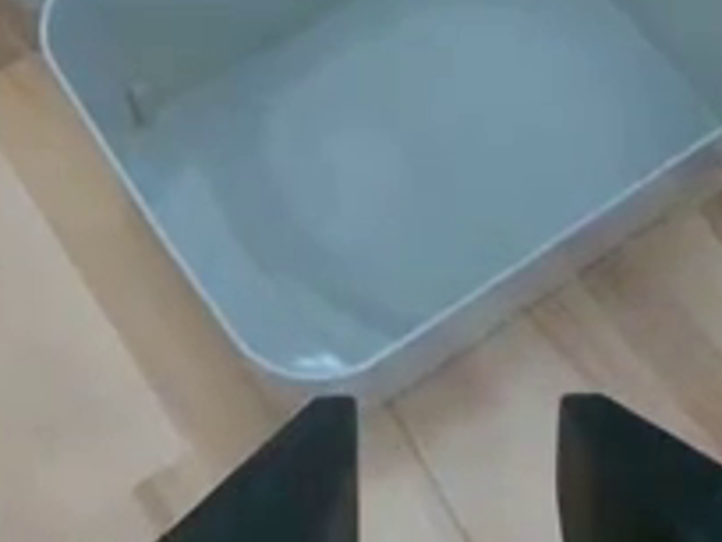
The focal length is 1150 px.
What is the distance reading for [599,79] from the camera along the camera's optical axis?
39.7 centimetres

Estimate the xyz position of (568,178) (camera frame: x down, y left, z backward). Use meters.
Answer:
(-0.031, -0.069, -0.383)

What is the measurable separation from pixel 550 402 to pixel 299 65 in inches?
5.60

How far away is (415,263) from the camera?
0.370 m

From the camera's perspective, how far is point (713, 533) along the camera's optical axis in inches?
3.01

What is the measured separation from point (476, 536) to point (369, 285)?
0.084 metres

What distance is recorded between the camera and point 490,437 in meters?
0.350

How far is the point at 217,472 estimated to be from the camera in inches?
13.56

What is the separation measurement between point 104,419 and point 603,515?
277 millimetres

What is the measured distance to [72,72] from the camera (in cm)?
32.7

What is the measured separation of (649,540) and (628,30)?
34.7 cm

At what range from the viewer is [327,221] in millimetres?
375

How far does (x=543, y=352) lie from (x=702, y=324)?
0.052 metres

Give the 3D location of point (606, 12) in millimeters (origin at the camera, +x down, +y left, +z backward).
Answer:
(-92, -87, -407)

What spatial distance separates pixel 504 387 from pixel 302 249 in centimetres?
7.7

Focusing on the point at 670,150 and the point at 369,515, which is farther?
the point at 670,150

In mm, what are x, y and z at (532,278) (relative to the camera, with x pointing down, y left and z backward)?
(2, -47, -319)

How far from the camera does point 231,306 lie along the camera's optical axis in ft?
1.192

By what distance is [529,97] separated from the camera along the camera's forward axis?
1.292 ft

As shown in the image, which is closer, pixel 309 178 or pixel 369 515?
pixel 369 515
